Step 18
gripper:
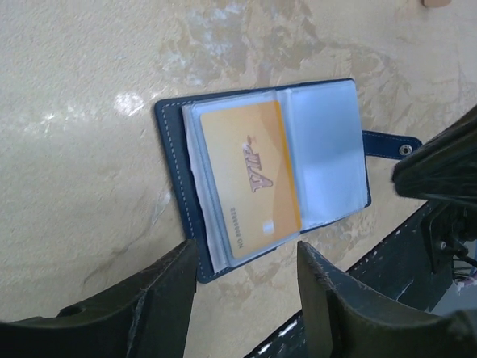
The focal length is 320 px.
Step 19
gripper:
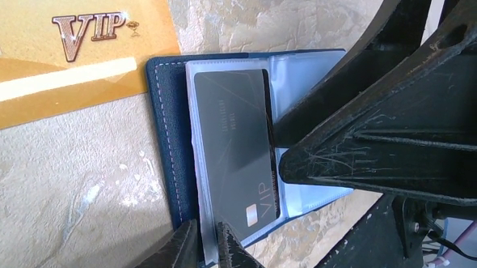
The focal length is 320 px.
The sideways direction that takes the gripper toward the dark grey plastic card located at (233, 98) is right.
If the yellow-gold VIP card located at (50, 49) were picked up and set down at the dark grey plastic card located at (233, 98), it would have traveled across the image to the right.
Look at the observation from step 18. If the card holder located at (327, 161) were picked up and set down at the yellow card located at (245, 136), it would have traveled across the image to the left.
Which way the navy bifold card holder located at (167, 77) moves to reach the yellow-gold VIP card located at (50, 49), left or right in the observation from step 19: left.
